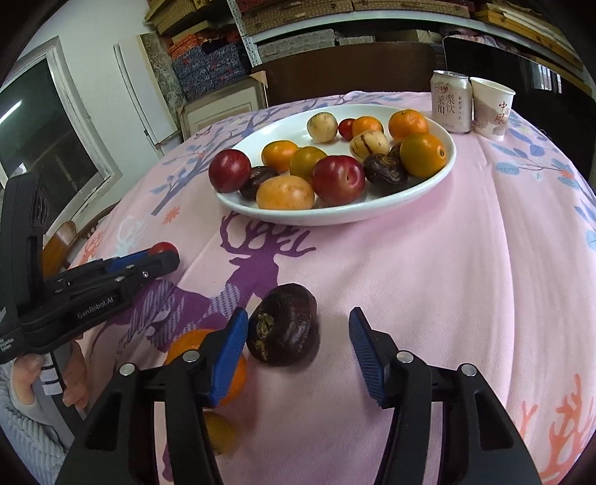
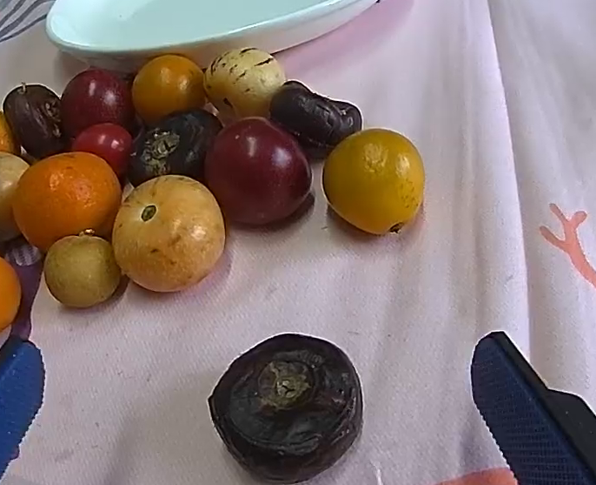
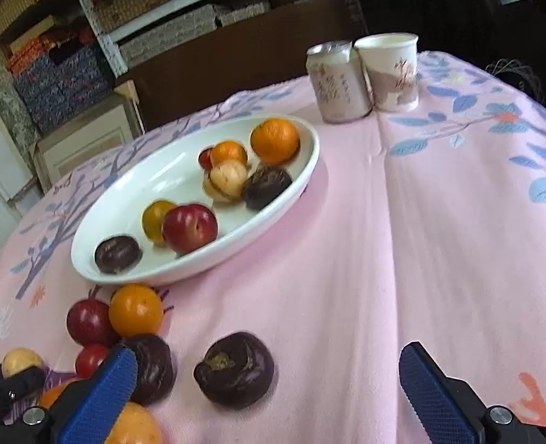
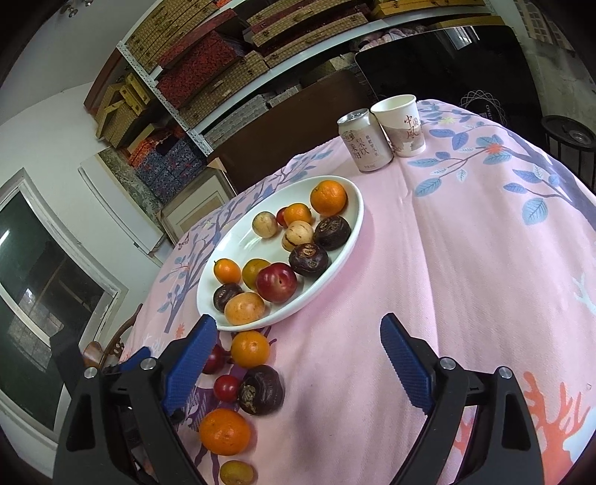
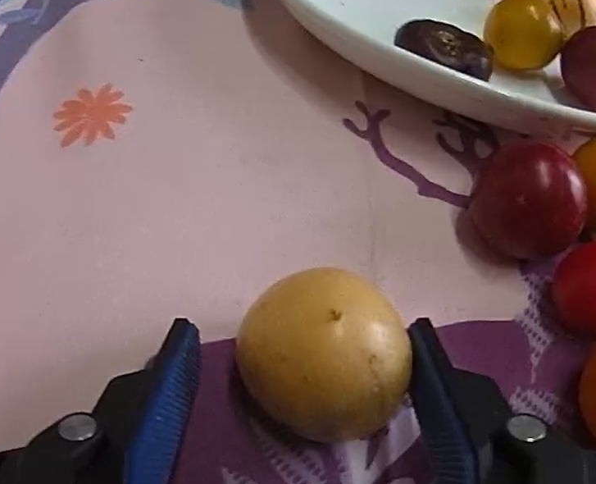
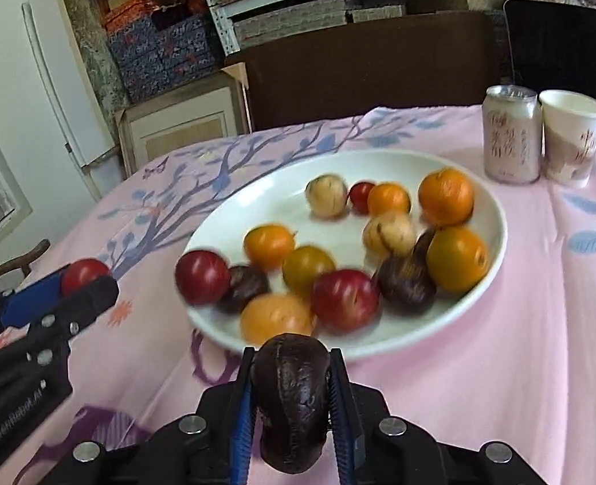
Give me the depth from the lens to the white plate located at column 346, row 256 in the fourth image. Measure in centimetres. ~19.6 centimetres
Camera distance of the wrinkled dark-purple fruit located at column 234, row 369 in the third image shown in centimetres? ~14.4 centimetres
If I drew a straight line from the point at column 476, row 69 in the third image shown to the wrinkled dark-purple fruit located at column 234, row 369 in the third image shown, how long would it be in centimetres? ~49.6 centimetres
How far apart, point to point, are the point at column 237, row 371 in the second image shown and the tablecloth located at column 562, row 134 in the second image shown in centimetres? ~16.8 centimetres
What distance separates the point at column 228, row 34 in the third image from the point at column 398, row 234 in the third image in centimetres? ~106.5 centimetres
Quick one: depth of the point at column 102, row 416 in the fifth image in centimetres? ~8.6 centimetres
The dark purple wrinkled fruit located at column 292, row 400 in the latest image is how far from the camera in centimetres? ~9.4 centimetres
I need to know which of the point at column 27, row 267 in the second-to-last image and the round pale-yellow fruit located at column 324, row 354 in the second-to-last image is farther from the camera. the point at column 27, row 267 in the second-to-last image
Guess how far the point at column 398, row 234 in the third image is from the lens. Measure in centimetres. ~20.1 centimetres
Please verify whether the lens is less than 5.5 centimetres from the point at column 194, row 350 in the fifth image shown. no
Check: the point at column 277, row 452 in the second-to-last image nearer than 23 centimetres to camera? yes
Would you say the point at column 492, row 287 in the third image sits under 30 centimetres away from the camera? yes
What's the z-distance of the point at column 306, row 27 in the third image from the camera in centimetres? ~96.5 centimetres
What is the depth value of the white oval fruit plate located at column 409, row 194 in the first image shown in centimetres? ~12.8 centimetres
